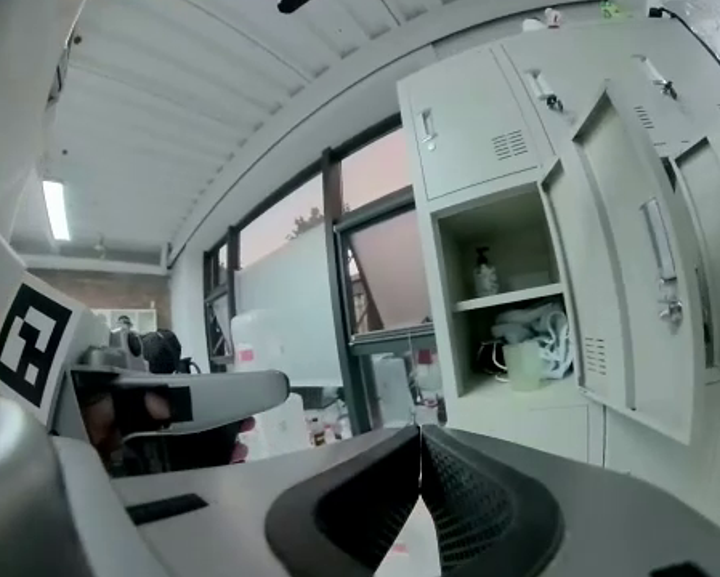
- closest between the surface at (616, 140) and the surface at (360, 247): surface at (616, 140)
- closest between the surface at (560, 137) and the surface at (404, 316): surface at (560, 137)
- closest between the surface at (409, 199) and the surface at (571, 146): surface at (571, 146)
